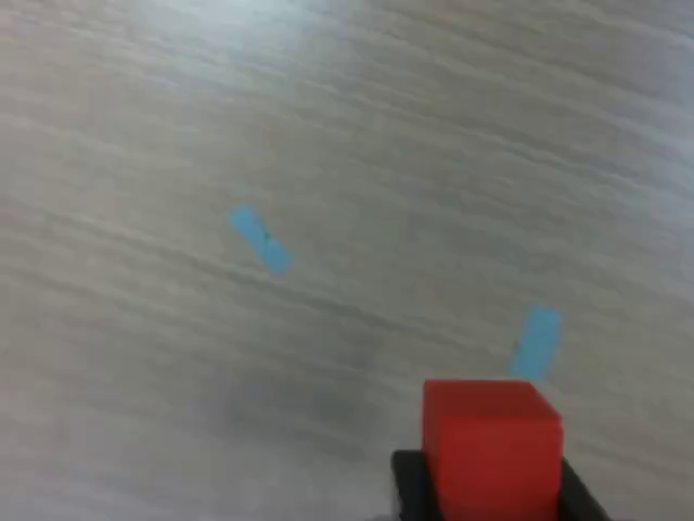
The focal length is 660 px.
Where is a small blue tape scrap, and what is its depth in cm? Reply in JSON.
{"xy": [246, 223], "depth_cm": 20.5}
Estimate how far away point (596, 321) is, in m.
0.21
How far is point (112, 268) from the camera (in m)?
0.21
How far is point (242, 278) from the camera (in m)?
0.21
